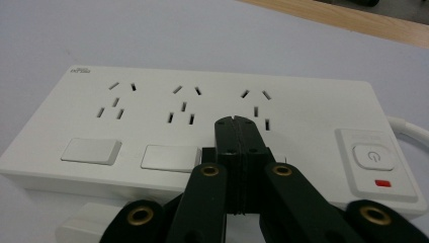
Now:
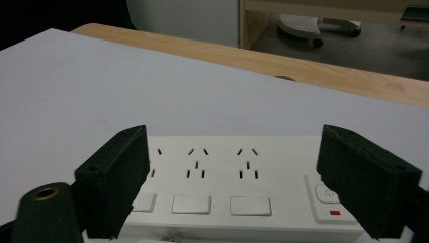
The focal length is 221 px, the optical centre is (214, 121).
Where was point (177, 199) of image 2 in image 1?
[151, 151]
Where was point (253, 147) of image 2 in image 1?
[264, 89]
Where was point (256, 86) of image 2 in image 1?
[269, 24]
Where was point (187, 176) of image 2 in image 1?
[169, 121]
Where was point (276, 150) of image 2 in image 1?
[297, 95]
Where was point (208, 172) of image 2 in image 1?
[199, 117]
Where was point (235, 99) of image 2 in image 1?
[241, 37]
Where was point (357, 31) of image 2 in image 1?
[375, 1]
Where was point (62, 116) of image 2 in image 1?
[14, 43]
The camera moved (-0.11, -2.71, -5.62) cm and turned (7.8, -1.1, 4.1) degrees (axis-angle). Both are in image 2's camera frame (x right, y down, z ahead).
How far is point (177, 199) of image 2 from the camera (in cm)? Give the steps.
Match in image 1: (151, 151)
Lens distortion: small
Without the rotation = (151, 151) rotated by (-7.8, 1.1, -4.1) degrees = (157, 187)
Shift in x = 157 - 177 = -20 px
Pixels from centre = 157 - 214 = -57 px
Depth = (focal length * move right - pixels from centre * move ahead) / shift = (221 * (-0.11) - (-57) * (-5.62)) / (-20) = (-24.31 - 320.34) / (-20) = -344.65 / (-20) = 17.2 cm
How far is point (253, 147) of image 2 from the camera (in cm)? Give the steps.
Match in image 1: (264, 89)
Lens distortion: small
Without the rotation = (264, 89) rotated by (-7.8, 1.1, -4.1) degrees = (267, 116)
Shift in y = 116 - 147 = -31 px
Pixels from centre = 116 - 121 = -5 px
Depth = (focal length * move down - pixels from centre * move ahead) / shift = (221 * (-2.71) - (-5) * (-5.62)) / (-31) = (-598.91 - 28.1) / (-31) = -627.01 / (-31) = 20.2 cm
